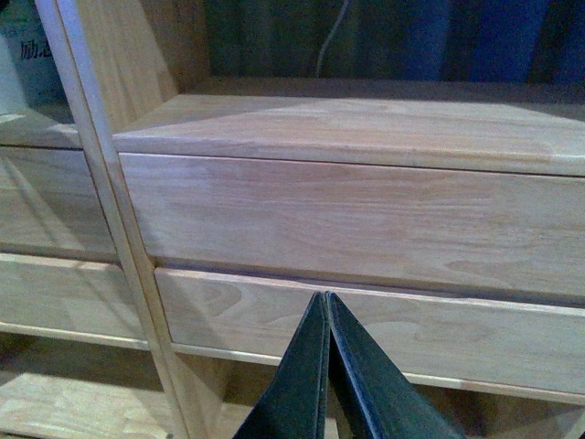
Input: the depth at pixel (238, 294)?
Output: 45.8cm
Input: Distance of pixel (370, 181) from the lens?
Output: 34.0cm
Input: So how far away from us is pixel (78, 87) in this picture?
Output: 33.3cm
